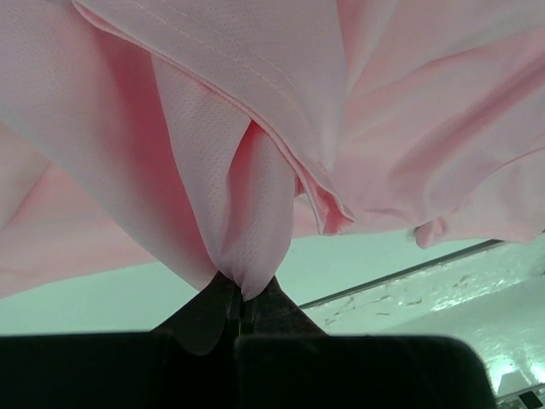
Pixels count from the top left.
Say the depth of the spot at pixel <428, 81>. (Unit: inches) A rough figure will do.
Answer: 10 inches.
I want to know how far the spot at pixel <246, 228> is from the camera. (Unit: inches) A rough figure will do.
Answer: 5 inches.
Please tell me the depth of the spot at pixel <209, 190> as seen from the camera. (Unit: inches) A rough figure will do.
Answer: 5 inches.
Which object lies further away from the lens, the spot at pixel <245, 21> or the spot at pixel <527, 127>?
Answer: The spot at pixel <527, 127>.
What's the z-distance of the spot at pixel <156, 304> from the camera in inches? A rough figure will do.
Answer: 12 inches.
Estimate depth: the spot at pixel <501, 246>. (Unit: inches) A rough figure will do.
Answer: 16 inches.
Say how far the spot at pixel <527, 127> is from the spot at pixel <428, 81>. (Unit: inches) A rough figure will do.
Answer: 5 inches.
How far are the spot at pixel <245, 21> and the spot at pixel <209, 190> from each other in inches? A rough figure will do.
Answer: 2 inches.
